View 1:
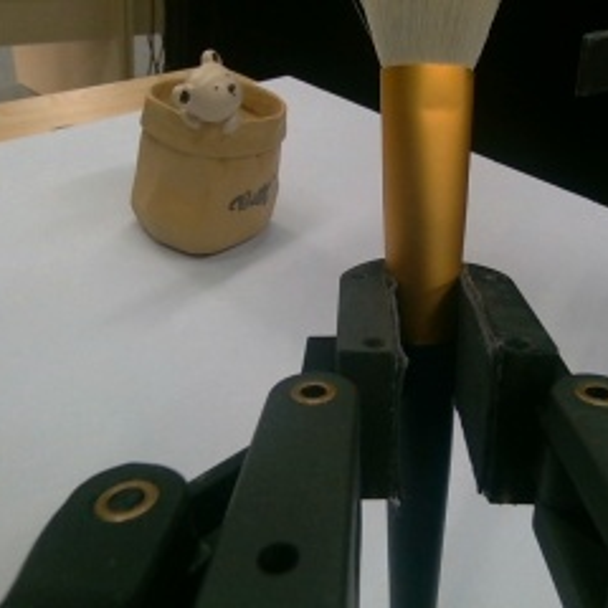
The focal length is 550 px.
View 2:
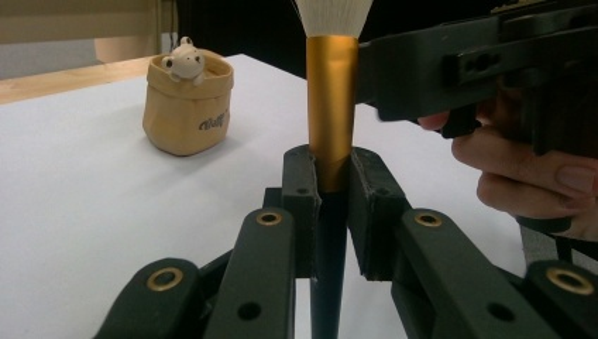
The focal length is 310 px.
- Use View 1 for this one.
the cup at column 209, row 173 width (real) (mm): 73
